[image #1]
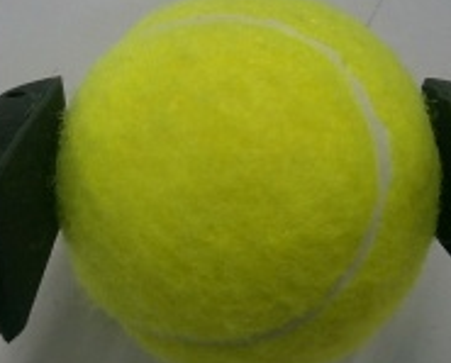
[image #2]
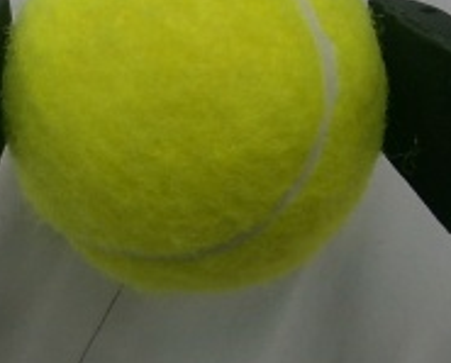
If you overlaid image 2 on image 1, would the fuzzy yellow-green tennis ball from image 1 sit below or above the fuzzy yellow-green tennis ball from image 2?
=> below
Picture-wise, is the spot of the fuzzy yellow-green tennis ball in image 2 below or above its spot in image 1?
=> above
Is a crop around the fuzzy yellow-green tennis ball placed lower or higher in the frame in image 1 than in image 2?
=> lower
